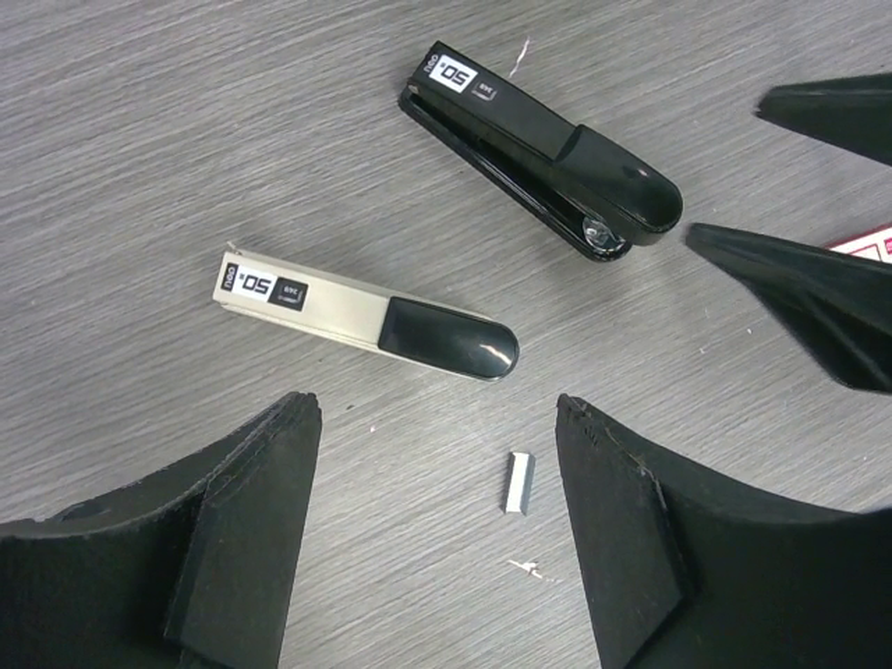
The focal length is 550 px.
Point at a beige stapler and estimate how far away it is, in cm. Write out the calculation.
Location: (370, 314)
Edge pixels: (217, 275), (517, 358)
Size in pixels = √((517 - 217)² + (358 - 275)²) = 311 px
Real size ≈ 14.3 cm
Depth = focal length × real size / size in pixels = 550 × 14.3 / 311 = 25.3 cm
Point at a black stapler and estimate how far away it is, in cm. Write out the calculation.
Location: (544, 154)
Edge pixels: (418, 65), (657, 239)
Size in pixels = √((657 - 418)² + (239 - 65)²) = 296 px
Real size ≈ 14.1 cm
Depth = focal length × real size / size in pixels = 550 × 14.1 / 296 = 26.2 cm
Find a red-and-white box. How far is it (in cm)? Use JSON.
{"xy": [867, 239], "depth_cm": 33.7}
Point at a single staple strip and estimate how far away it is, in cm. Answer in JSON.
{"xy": [519, 481], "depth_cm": 31.5}
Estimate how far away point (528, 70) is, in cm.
30.4
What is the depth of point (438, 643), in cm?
31.6
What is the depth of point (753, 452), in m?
0.345
